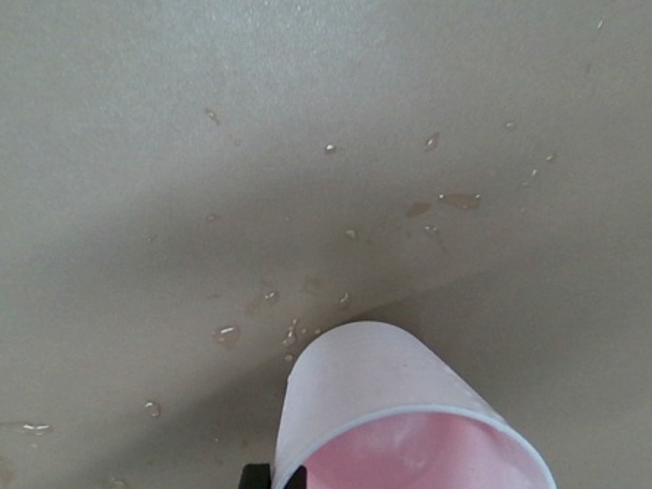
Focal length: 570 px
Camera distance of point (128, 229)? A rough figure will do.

20 centimeters

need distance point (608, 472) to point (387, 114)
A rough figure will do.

17 centimeters

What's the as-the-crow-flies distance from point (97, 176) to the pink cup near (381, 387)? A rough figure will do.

12 centimeters

